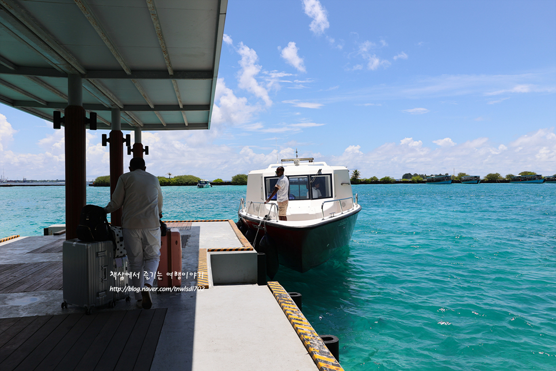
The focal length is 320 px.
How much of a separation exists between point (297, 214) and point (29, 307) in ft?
19.8

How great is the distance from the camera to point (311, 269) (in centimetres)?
890

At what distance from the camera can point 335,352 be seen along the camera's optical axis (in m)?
3.78

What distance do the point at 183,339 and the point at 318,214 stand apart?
598cm

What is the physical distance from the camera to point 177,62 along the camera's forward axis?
6.65 m

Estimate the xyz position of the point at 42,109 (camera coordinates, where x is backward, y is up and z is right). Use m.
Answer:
(-10.12, 2.38, -7.36)

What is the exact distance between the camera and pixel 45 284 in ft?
15.5

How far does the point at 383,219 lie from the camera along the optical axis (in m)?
23.3

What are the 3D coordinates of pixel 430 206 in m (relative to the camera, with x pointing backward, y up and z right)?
(-34.03, -2.20, 16.04)

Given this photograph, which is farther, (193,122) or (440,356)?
(193,122)

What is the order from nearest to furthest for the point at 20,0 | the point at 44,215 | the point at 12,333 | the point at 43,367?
the point at 43,367
the point at 12,333
the point at 20,0
the point at 44,215

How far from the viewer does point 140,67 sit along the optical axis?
687 cm

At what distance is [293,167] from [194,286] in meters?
6.01

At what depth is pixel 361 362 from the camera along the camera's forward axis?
4820 millimetres

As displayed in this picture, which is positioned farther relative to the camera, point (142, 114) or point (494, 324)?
point (142, 114)

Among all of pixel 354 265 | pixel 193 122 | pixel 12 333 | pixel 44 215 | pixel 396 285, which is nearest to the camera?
pixel 12 333

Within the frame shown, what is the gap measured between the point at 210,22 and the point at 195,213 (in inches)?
956

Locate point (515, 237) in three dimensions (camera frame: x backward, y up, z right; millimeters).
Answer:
(-15469, -2457, 11325)

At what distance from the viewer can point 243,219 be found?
1038cm

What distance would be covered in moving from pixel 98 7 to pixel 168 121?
26.3 ft

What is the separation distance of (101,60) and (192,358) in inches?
241

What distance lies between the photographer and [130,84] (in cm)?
803

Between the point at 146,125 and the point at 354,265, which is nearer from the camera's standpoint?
the point at 354,265
